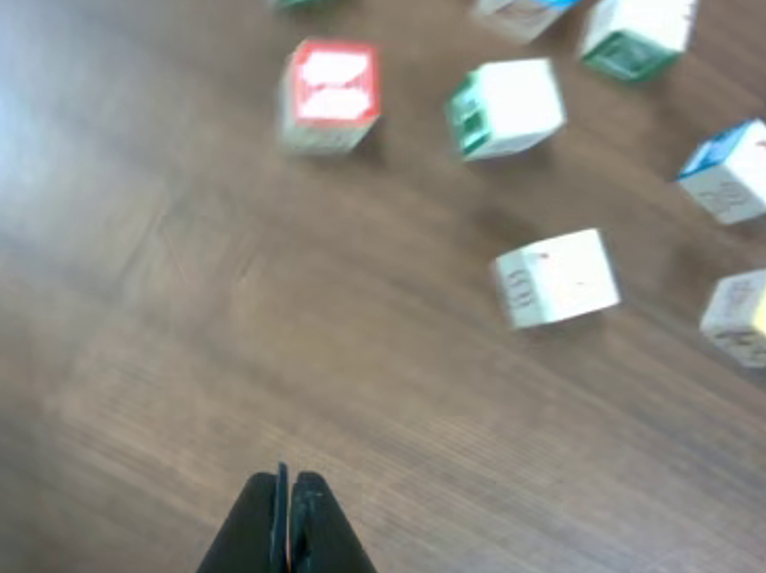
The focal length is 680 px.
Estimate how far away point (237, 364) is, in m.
0.255
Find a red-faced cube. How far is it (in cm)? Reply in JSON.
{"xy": [329, 82], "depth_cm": 25.3}
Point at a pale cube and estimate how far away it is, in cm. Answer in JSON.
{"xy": [553, 277], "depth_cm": 25.5}
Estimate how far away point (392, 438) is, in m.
0.260
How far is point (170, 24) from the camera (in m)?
0.277
